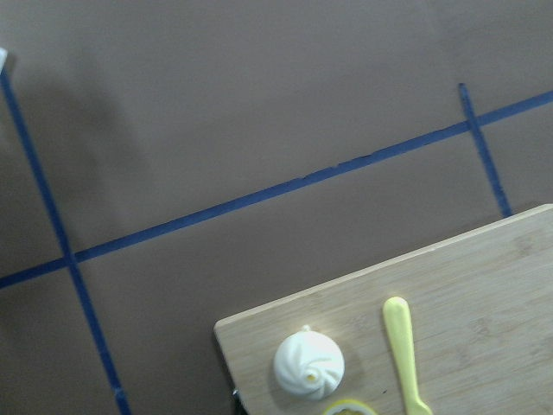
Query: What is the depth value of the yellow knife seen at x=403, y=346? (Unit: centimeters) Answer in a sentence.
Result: The yellow knife seen at x=403, y=346 lies at roughly 36 cm from the camera.
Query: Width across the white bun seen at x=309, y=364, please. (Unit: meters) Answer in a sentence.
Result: A grasp on the white bun seen at x=309, y=364 requires a jaw opening of about 0.06 m.
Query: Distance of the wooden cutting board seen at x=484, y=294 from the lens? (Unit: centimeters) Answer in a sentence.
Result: In this image, the depth of the wooden cutting board seen at x=484, y=294 is roughly 36 cm.
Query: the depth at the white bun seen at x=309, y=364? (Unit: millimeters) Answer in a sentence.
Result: Relative to the camera, the white bun seen at x=309, y=364 sits at a depth of 339 mm.
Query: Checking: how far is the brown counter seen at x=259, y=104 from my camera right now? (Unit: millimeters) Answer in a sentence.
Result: The brown counter seen at x=259, y=104 is at a depth of 377 mm.
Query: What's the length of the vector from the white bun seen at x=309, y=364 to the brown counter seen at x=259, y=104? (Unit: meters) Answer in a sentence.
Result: The Euclidean distance from the white bun seen at x=309, y=364 to the brown counter seen at x=259, y=104 measures 0.24 m.
